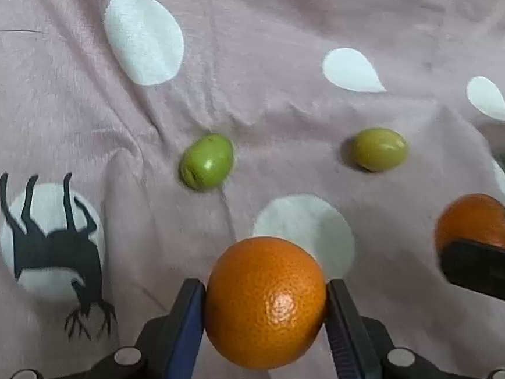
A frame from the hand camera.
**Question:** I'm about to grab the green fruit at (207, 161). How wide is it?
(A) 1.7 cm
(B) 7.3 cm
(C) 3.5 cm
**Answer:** (C) 3.5 cm

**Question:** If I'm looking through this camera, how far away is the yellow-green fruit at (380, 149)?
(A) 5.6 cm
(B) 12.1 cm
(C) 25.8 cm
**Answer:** (C) 25.8 cm

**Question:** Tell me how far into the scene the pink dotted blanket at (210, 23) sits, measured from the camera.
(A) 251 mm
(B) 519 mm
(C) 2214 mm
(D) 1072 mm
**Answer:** (A) 251 mm

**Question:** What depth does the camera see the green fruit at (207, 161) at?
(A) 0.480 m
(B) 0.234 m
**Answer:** (B) 0.234 m

